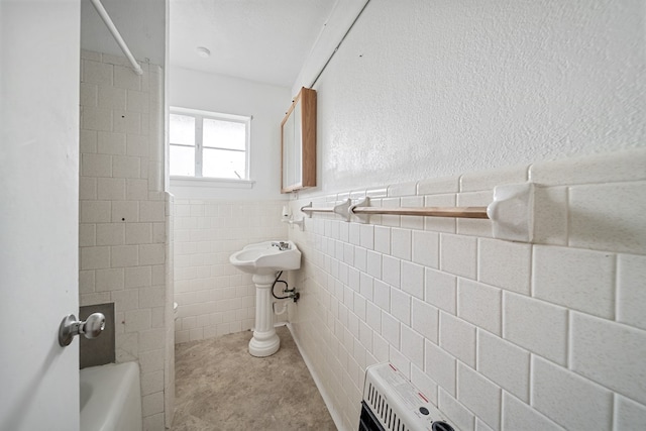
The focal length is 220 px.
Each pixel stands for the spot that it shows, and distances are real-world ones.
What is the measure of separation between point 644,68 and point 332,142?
46.7 inches

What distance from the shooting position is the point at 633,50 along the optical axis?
35 cm

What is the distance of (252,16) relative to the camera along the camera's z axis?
148 cm

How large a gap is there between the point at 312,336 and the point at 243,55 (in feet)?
7.69

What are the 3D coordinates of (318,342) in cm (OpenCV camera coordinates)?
(-3, 88, 153)

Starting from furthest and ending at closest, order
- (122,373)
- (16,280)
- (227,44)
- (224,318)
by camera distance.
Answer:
(224,318)
(227,44)
(122,373)
(16,280)

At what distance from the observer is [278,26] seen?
1.56 m

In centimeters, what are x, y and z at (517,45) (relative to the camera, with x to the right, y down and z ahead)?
(44, -38, 50)

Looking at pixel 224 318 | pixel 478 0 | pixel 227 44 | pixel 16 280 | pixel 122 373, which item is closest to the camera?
pixel 16 280

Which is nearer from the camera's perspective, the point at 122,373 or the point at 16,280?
the point at 16,280

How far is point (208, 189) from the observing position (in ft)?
6.94

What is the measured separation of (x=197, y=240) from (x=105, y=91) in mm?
1272

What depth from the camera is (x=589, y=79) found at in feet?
1.30

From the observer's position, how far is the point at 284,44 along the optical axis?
174 cm

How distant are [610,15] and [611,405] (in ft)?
2.12

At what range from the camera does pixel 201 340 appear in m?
2.04

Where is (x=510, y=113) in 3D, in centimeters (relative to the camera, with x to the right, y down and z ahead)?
(43, -24, 51)

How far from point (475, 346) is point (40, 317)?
988 millimetres

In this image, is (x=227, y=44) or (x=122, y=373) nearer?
(x=122, y=373)

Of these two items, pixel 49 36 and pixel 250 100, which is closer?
pixel 49 36

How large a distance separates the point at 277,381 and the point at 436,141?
181 cm

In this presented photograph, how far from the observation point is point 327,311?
1406 mm

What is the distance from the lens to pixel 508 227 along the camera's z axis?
0.47 metres
